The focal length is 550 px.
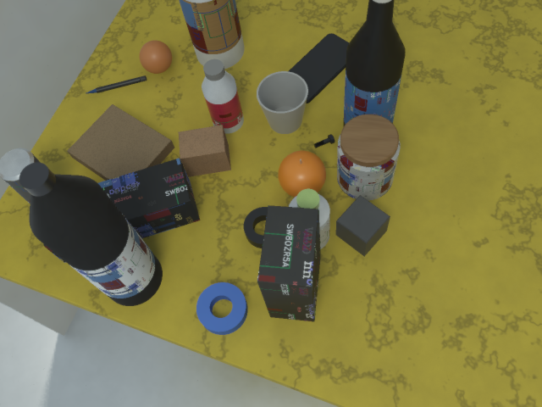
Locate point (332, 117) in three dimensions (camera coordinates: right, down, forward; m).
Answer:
(0.101, -0.141, 0.908)

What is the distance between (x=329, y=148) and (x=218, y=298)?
296mm

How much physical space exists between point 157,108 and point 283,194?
28.0 cm

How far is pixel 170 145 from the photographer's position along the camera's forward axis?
89.6cm

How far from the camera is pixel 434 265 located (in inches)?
30.78

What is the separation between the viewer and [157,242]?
83.7cm

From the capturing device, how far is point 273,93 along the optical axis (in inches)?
35.15

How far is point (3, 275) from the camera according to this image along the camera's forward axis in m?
0.838

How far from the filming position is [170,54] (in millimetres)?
957

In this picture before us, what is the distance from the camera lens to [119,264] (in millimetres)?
675

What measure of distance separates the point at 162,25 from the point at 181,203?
1.390 ft

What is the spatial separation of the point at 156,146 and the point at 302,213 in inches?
13.19

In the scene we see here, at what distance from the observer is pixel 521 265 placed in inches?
30.33

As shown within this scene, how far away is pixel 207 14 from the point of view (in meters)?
0.859

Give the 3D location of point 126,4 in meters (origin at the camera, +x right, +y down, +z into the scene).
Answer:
(-0.281, -0.386, 1.069)

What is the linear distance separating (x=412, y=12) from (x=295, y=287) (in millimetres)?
611

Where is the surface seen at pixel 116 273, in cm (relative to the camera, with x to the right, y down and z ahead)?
(-19.3, 8.7, 68.6)

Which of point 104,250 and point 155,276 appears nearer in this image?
point 104,250

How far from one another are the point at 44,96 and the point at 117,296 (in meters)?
0.650
